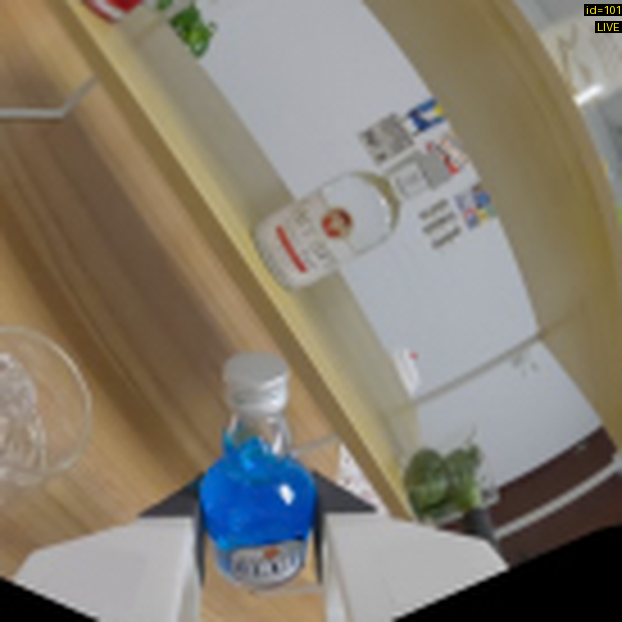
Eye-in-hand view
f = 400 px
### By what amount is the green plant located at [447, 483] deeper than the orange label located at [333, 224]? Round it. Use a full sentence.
From the viewpoint, the green plant located at [447, 483] is farther than the orange label located at [333, 224] by approximately 4 cm.

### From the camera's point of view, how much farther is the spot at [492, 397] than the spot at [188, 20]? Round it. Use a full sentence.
Measured from the camera, the spot at [492, 397] sits behind the spot at [188, 20] by 126 cm.

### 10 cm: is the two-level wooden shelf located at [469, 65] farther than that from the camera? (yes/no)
yes

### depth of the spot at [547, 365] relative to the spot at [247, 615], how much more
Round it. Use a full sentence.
Measured from the camera, the spot at [547, 365] sits behind the spot at [247, 615] by 194 cm.

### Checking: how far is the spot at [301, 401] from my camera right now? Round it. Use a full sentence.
The camera depth at the spot at [301, 401] is 57 cm.

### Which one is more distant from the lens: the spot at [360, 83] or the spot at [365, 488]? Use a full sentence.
Of the spot at [360, 83] and the spot at [365, 488], the more remote from the camera is the spot at [360, 83].

